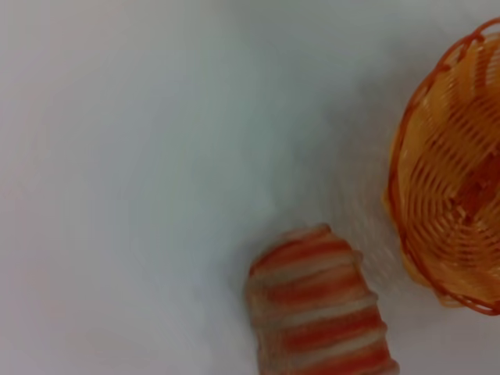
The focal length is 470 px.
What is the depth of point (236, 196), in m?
0.258
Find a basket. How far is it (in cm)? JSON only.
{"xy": [461, 180], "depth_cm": 27.4}
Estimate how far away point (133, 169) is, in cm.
25.1
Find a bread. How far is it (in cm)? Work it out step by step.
Position in the image: (320, 313)
Endpoints: (250, 320), (376, 296)
Span in the image = √((376 − 250)² + (320 − 296)²) = 128 px
Physical span ≈ 6.2 cm
Depth = focal length × physical span ÷ span in the image = 470 × 6.2 ÷ 128 = 22.8 cm
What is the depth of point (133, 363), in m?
0.229
